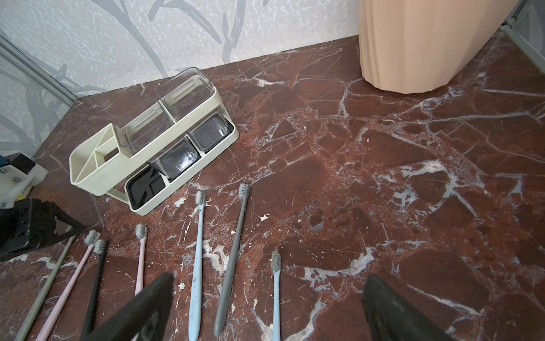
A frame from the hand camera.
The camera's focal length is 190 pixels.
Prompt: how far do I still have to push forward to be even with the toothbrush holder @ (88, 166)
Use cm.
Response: 17.5 centimetres

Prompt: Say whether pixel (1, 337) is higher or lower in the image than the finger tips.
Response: lower

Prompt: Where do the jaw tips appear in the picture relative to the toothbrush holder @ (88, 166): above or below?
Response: below

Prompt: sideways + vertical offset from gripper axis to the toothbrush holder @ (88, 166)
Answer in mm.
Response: left: 247 millimetres, then down: 23 millimetres

